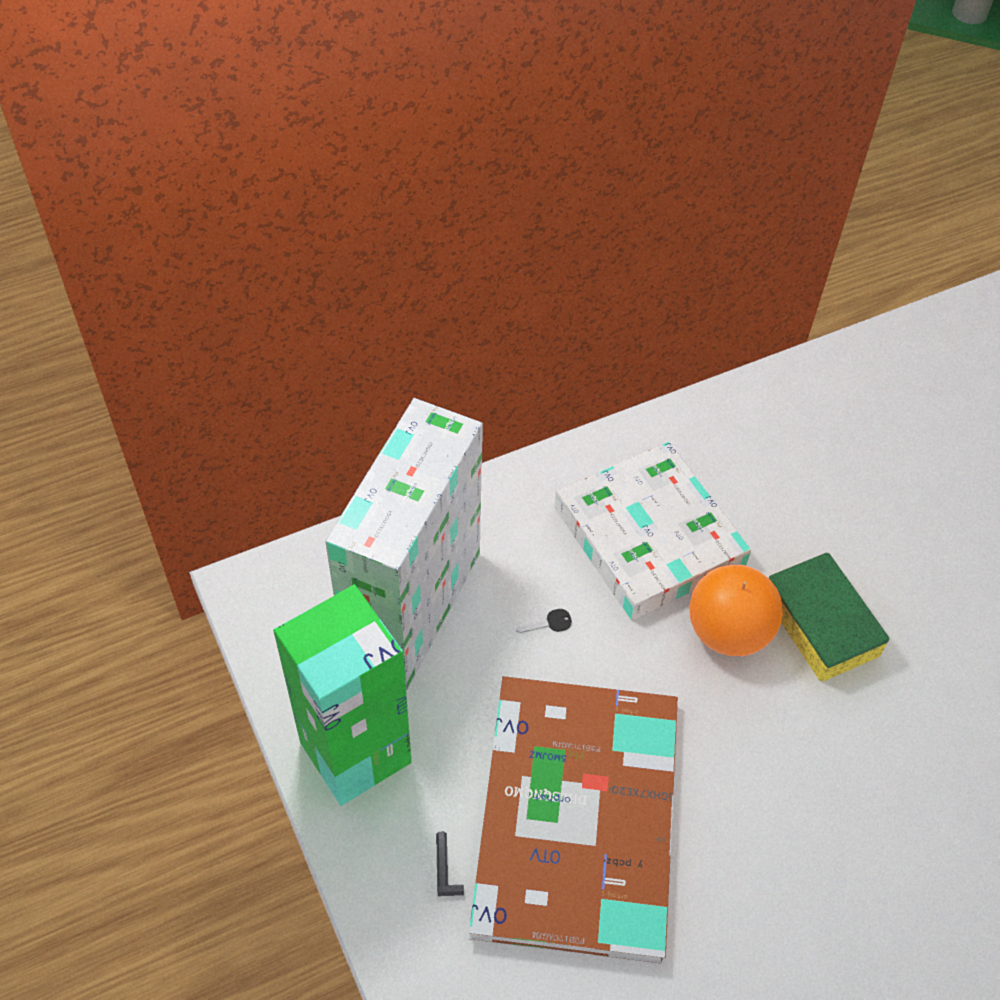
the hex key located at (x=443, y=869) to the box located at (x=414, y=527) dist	282 mm
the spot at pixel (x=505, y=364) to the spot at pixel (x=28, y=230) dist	1061 mm
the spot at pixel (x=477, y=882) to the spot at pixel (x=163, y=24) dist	788 mm
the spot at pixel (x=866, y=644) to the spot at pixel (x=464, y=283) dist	706 mm
